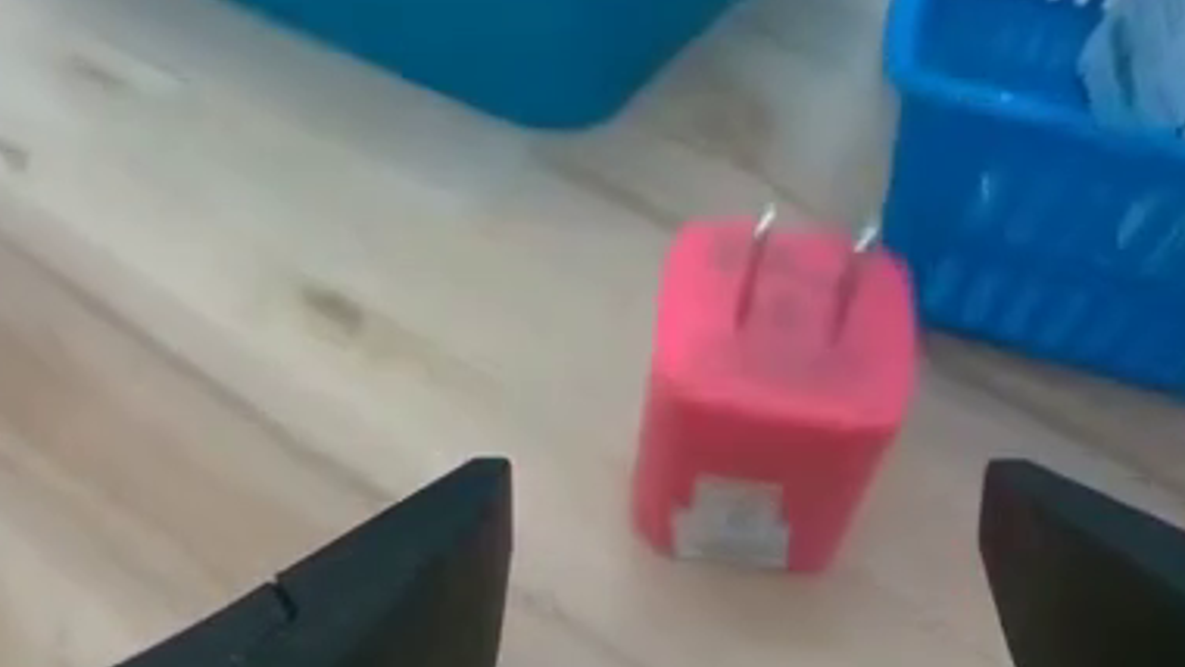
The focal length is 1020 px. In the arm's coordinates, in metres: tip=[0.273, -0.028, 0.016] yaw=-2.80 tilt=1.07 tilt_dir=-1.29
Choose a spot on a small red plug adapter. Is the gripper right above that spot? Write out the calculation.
Small red plug adapter: pixel (781, 391)
Where the gripper would land: (694, 659)
Gap right in the picture: about 0.006 m
Gap up in the picture: about 0.019 m
Picture right, in the arm's axes = (cos(yaw), sin(yaw)) = (cos(-2.80), sin(-2.80)) = (-0.942, -0.335)
Picture up, in the arm's axes = (-sin(yaw), cos(yaw)) = (0.335, -0.942)
Move = gap right * picture right + gap up * picture up = 0.006 * (-0.942, -0.335) + 0.019 * (0.335, -0.942) = (0.001, -0.020) m
Goal = tip + move = (0.273, -0.028) + (0.001, -0.020) = (0.274, -0.048) m
Distance to move = sqrt(0.001^2 + (-0.020)^2) = 0.02002 m
Lined up (within 0.02 m)? 0.02002 >= 0.02, so no
